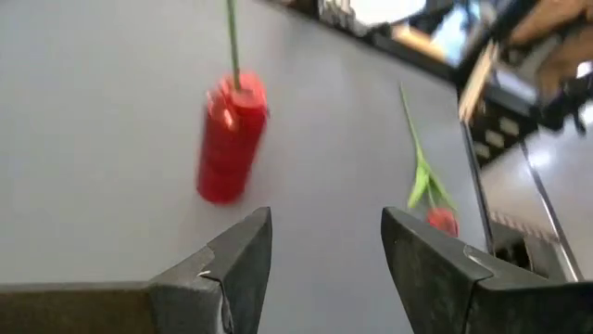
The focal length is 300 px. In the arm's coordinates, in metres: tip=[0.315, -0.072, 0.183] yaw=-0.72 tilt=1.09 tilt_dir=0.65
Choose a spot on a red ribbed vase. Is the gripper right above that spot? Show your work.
Red ribbed vase: at (228, 139)
Where the gripper would land: (229, 333)
Gap right in the picture ~ -0.038 m
Gap up in the picture ~ 0.114 m
Picture right, in the arm's axes = (cos(yaw), sin(yaw)) = (cos(-0.72), sin(-0.72)) = (0.752, -0.659)
Picture up, in the arm's axes = (-sin(yaw), cos(yaw)) = (0.659, 0.752)
Move = gap right * picture right + gap up * picture up = -0.038 * (0.752, -0.659) + 0.114 * (0.659, 0.752) = (0.047, 0.111) m
New position = tip + move = (0.315, -0.072) + (0.047, 0.111) = (0.362, 0.039) m
Distance to move = sqrt(0.047**2 + 0.111**2) = 0.121 m
Lined up (within 0.02 m)? 0.121 >= 0.02, so no
